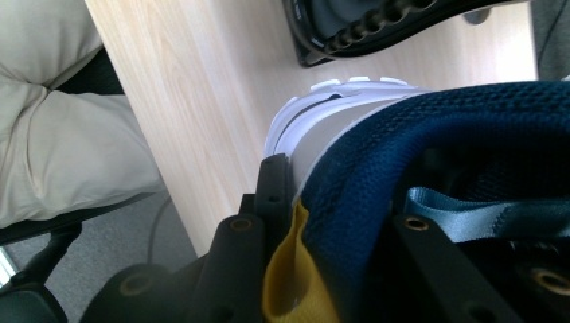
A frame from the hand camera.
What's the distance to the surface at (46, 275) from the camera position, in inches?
~21.1 in
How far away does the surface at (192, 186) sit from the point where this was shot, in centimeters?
~41.7 cm
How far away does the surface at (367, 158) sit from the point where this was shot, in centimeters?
~7.7 cm
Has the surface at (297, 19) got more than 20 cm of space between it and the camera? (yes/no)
Yes
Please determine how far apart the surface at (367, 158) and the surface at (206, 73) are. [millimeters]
~358 mm
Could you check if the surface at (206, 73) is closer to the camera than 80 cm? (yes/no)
Yes
